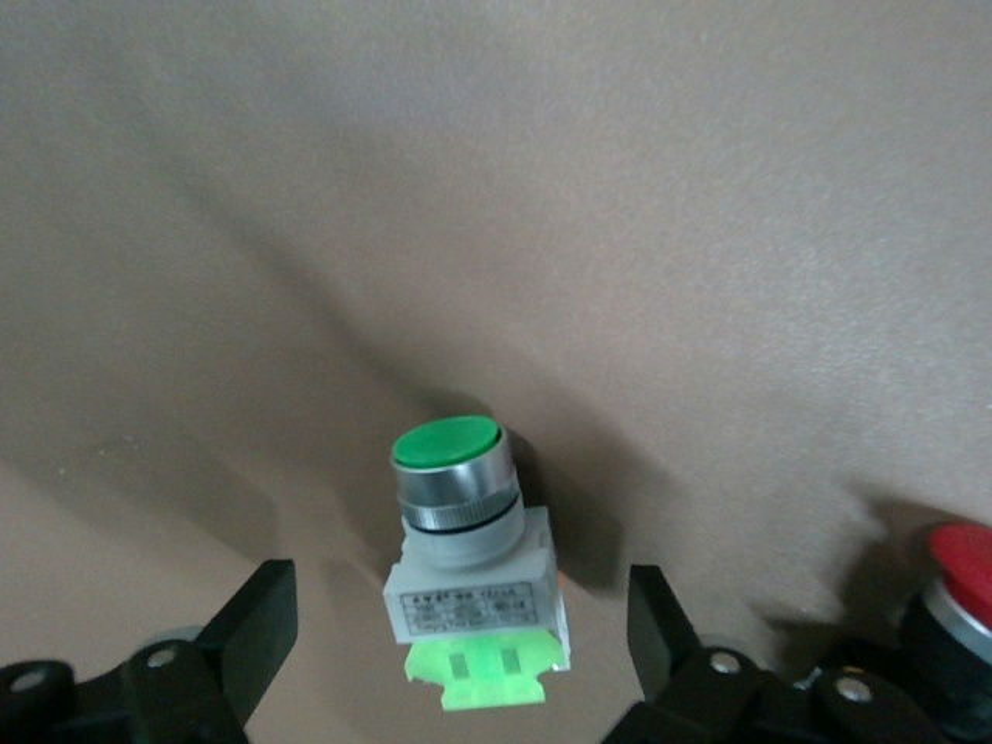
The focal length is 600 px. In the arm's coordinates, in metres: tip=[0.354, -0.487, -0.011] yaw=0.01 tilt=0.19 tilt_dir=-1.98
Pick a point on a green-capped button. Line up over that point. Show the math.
Green-capped button: pixel (462, 543)
Where the gripper would land: (463, 605)
Offset right in the picture: about 0.005 m
Offset up in the picture: about 0.037 m
Picture right, in the arm's axes = (cos(yaw), sin(yaw)) = (cos(0.01), sin(0.01)) = (1.000, 0.010)
Picture up, in the arm's axes = (-sin(yaw), cos(yaw)) = (-0.010, 1.000)
Move = offset right * picture right + offset up * picture up = 0.005 * (1.000, 0.010) + 0.037 * (-0.010, 1.000) = (0.005, 0.037) m
Target = tip + move = (0.354, -0.487) + (0.005, 0.037) = (0.359, -0.450) m
Length of the move = sqrt(0.005^2 + 0.037^2) = 0.037 m
Lined up already (within 0.02 m)? 0.037 >= 0.02, so no
